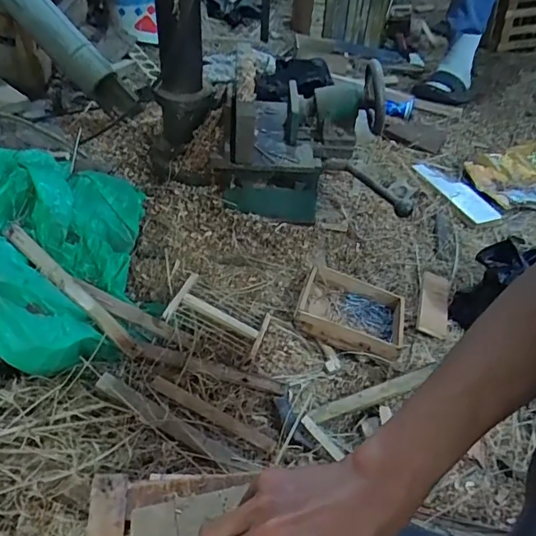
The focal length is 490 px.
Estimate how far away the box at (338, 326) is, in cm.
76.0
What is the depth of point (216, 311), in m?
0.691
